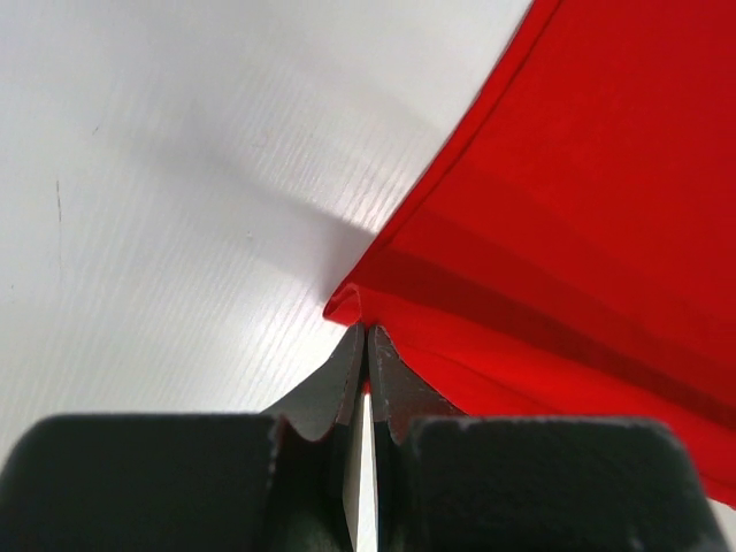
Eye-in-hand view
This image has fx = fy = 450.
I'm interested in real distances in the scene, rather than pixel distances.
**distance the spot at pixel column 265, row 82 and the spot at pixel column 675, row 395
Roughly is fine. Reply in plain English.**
~310 mm

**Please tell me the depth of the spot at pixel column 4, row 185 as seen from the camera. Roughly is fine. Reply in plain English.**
Depth: 185 mm.

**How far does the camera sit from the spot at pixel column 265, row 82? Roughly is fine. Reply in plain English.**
Somewhere near 190 mm.

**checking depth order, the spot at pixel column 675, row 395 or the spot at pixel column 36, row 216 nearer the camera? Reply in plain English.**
The spot at pixel column 36, row 216.

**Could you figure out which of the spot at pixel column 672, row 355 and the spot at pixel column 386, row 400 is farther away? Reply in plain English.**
It would be the spot at pixel column 672, row 355.

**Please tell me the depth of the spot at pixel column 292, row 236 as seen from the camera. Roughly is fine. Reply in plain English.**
214 mm, roughly.

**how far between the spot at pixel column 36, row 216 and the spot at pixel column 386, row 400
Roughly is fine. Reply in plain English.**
About 188 mm, straight-line.

